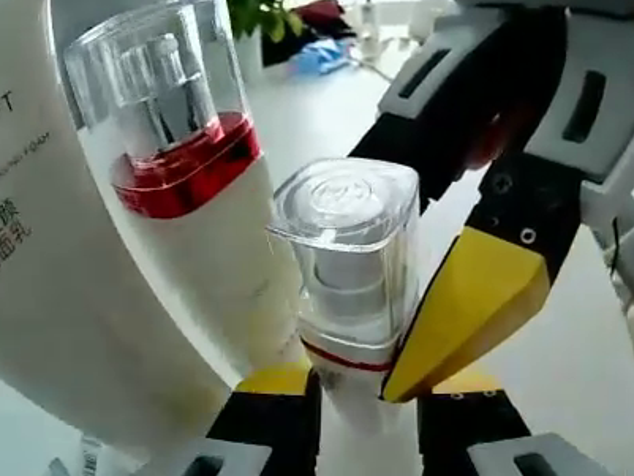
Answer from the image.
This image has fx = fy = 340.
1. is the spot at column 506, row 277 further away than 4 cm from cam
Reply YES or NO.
YES
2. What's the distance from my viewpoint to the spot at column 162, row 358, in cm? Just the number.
7.8
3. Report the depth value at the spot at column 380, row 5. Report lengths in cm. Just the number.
159.5
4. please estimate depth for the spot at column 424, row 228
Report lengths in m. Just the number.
0.231
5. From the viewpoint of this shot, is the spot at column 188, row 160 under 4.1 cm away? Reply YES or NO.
NO
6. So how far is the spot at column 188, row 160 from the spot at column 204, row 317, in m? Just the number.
0.048
